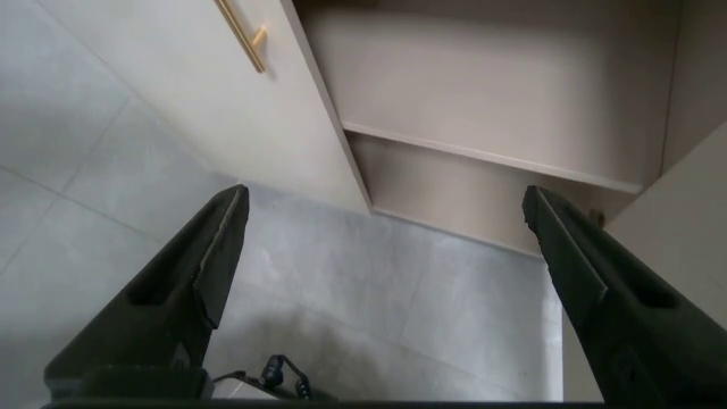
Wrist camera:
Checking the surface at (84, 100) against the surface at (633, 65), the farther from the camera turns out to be the surface at (84, 100).
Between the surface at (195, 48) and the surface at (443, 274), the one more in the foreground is the surface at (195, 48).
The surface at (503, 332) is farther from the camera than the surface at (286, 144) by 10.1 cm.
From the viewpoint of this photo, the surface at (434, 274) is 81.6 cm away.
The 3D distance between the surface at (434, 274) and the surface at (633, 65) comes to 51.2 cm.
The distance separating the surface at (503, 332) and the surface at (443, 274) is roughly 16.4 cm.
